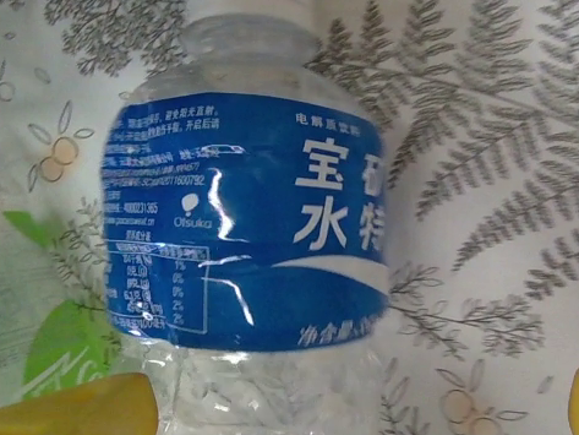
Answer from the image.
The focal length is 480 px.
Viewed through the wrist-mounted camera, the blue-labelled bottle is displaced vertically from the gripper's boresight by 4 cm up.
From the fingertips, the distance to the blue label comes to 4 cm.
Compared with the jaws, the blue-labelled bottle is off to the left.
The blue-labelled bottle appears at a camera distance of 9 cm.
